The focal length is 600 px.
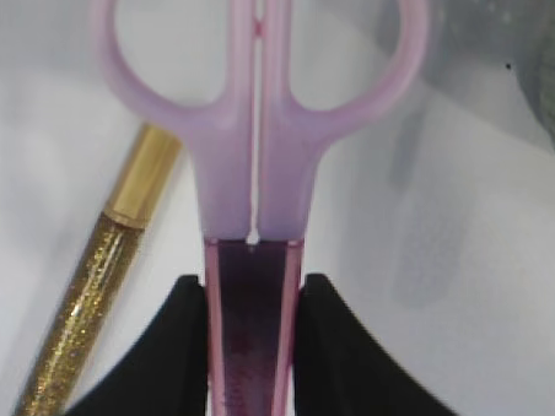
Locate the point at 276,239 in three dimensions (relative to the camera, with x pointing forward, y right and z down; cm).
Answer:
(11.0, 0.0, 0.6)

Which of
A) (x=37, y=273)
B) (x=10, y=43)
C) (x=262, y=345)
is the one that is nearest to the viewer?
(x=262, y=345)

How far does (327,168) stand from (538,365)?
95 mm

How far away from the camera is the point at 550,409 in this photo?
206 mm

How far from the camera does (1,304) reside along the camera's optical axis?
0.609 ft

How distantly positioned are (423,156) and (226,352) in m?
0.091

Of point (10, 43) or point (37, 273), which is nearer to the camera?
point (10, 43)

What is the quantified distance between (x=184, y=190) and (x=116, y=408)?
0.351ft

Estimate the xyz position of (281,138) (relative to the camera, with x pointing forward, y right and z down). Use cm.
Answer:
(10.3, 0.1, -1.2)

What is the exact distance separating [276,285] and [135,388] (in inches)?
1.52

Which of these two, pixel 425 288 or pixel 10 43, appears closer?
pixel 10 43

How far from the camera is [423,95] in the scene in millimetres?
173

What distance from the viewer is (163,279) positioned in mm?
186

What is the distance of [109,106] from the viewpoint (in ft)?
0.554

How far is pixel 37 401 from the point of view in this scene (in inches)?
7.20

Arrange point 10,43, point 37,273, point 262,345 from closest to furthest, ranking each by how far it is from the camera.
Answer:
1. point 262,345
2. point 10,43
3. point 37,273

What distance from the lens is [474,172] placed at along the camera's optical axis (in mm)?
181

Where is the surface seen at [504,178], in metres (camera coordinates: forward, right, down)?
(0.182, 0.067, -0.009)

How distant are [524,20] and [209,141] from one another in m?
0.110

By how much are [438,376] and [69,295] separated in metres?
0.118

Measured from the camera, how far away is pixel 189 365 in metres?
0.089

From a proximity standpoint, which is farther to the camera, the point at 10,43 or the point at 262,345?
the point at 10,43

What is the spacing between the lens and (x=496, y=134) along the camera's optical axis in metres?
0.178
